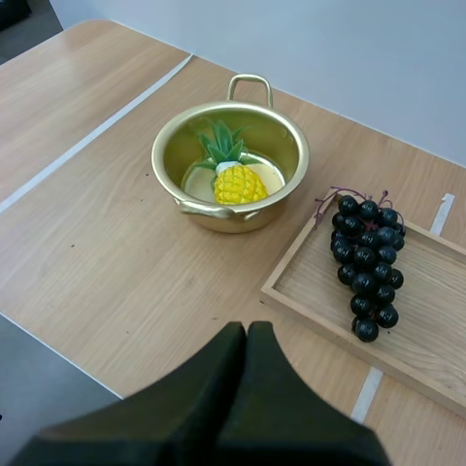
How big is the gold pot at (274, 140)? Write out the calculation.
Real span ≈ 15.9 cm
Edge pixels: (196, 106), (273, 218)
Span in pixels = √((273 − 196)² + (218 − 106)²) = 136 px
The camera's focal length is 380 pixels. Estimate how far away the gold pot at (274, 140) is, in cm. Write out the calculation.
Distance from the camera = focal length × real span / span in pixels = 380 × 15.9 / 136 = 44.4 cm
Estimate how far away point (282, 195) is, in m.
0.372
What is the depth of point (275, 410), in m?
0.064
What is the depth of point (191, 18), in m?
0.555
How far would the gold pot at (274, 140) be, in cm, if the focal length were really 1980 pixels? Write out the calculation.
Distance from the camera = focal length × real span / span in pixels = 1980 × 15.9 / 136 = 231.5 cm
